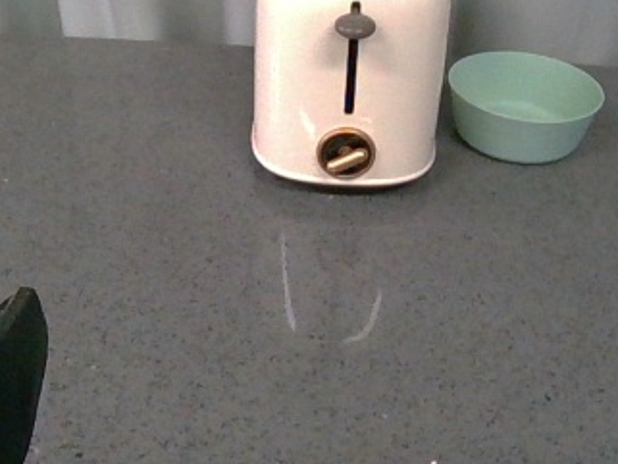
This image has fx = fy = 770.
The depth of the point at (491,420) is 0.40 m.
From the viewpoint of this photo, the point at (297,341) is 0.44 m away.
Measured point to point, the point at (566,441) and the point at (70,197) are 0.36 m apart.
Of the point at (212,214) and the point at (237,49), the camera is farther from the point at (237,49).
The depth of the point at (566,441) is 0.39 m.
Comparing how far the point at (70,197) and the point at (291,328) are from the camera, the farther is the point at (70,197).
